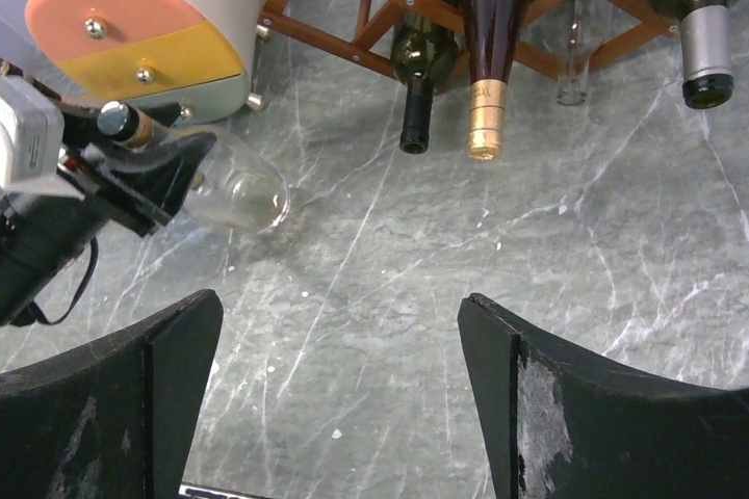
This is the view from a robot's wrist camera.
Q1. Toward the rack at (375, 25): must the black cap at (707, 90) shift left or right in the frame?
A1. Left

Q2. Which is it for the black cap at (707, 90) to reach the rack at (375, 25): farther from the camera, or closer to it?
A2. Farther

